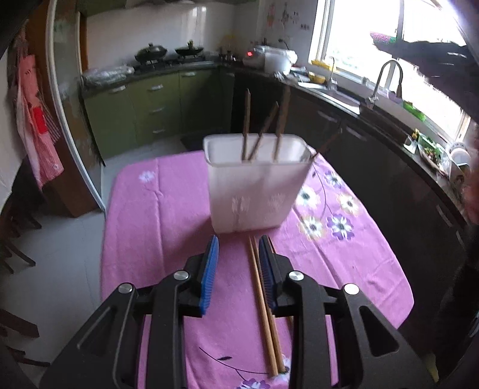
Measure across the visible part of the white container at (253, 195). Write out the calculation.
Real size ~ 13.5 cm
Edge pixels: (208, 185), (307, 174)
Size in pixels = sqrt((307 - 208)**2 + (185 - 174)**2) = 100 px
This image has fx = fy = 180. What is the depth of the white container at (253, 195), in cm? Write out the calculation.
Distance from the camera = focal length * real size / size in pixels = 180 * 13.5 / 100 = 24.3 cm
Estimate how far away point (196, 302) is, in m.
0.068
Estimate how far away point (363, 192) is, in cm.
81.0
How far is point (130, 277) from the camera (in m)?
0.246
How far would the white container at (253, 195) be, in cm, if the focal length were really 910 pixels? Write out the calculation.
Distance from the camera = focal length * real size / size in pixels = 910 * 13.5 / 100 = 122.8 cm
